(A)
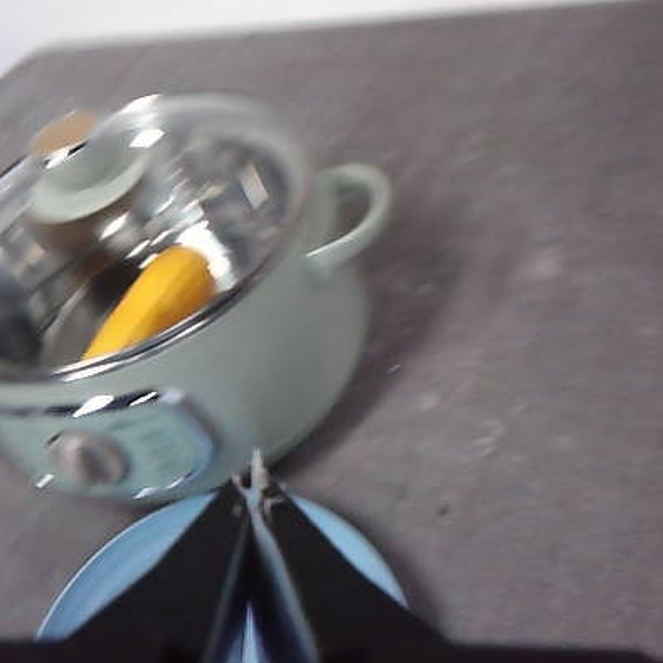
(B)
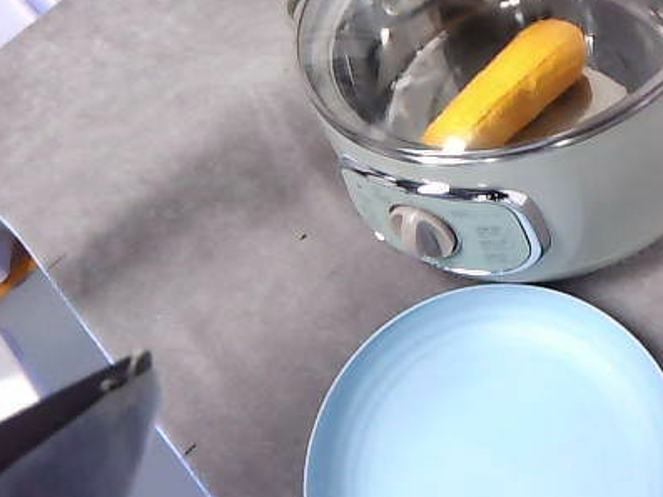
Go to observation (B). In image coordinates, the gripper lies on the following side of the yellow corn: left.
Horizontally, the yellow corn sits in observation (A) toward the left.
